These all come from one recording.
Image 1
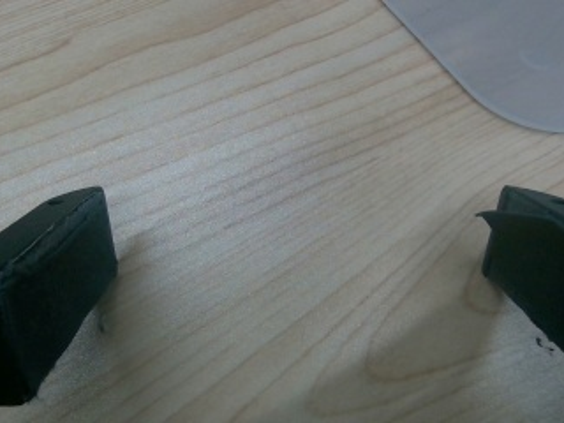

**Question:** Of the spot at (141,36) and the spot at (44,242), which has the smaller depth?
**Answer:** spot at (44,242)

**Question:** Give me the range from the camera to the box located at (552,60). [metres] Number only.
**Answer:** 0.125

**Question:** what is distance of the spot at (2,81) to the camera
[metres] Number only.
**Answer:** 0.113

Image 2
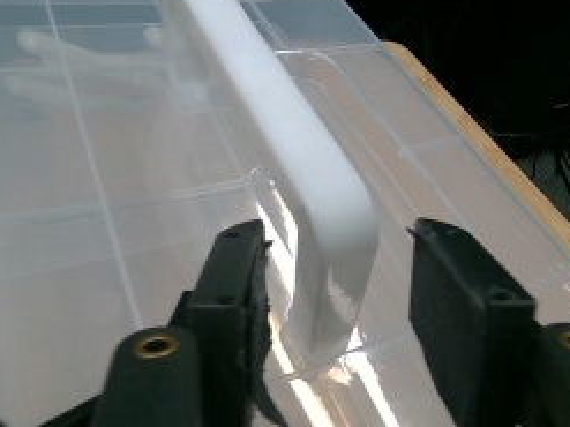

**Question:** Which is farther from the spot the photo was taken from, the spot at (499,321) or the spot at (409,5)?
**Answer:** spot at (409,5)

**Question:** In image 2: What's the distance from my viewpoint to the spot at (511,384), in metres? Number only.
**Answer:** 0.075

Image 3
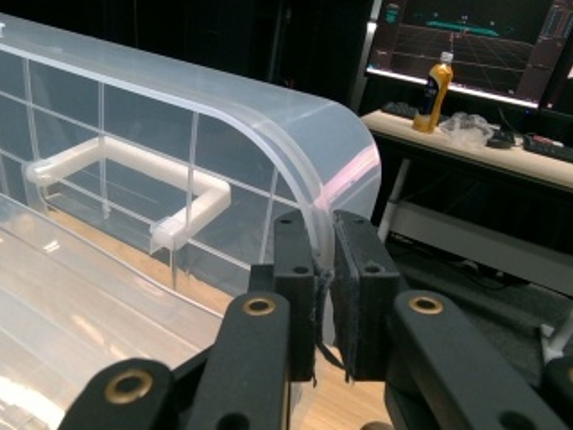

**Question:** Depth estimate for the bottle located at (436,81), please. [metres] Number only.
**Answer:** 1.094

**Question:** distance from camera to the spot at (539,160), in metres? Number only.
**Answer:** 1.076

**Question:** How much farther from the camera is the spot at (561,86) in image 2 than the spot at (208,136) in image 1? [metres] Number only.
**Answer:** 1.314

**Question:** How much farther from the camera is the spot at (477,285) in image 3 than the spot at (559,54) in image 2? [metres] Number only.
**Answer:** 0.397

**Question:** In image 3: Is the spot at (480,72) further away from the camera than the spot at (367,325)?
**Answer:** Yes.

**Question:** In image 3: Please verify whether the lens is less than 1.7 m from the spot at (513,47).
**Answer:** Yes.

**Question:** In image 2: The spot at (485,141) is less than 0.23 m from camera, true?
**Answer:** No.

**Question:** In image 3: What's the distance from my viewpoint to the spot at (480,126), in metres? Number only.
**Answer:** 1.101

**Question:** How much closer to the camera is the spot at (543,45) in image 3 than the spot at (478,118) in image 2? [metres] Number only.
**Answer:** 0.413

